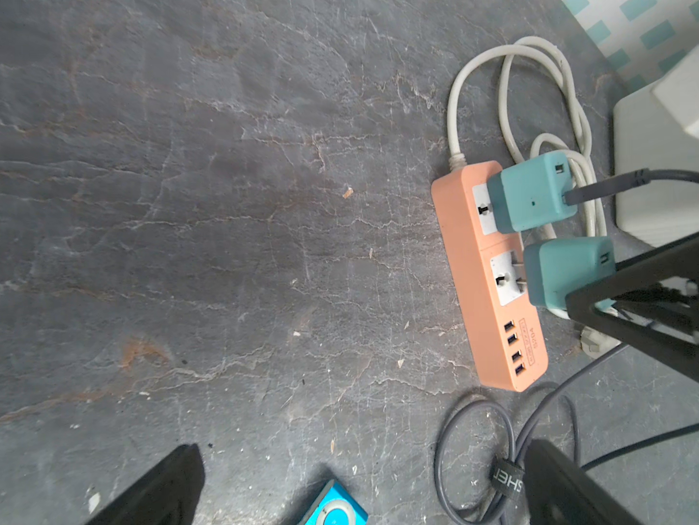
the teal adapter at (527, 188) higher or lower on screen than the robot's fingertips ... higher
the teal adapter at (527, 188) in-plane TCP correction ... 110 millimetres to the right, then 43 millimetres up
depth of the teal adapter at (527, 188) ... 212 millimetres
